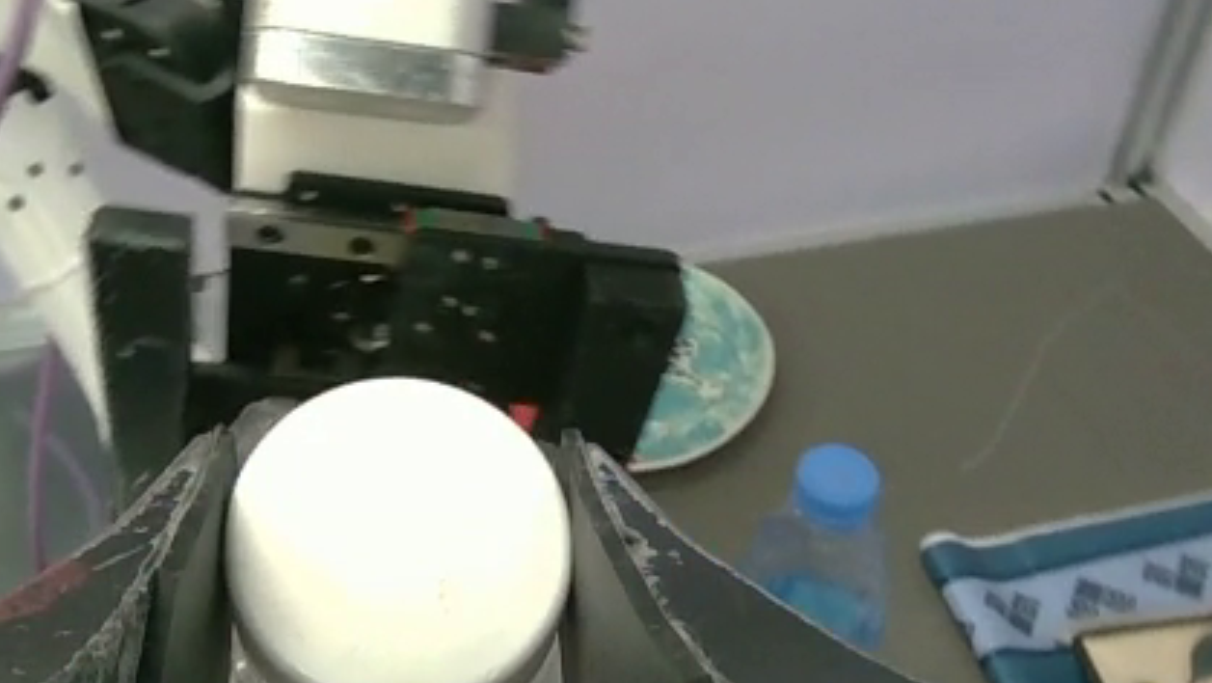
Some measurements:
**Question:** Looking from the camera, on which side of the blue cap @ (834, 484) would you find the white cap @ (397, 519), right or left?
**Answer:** left

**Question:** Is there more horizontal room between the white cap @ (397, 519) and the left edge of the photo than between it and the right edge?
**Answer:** no

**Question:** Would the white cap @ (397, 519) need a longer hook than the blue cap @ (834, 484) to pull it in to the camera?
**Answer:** no

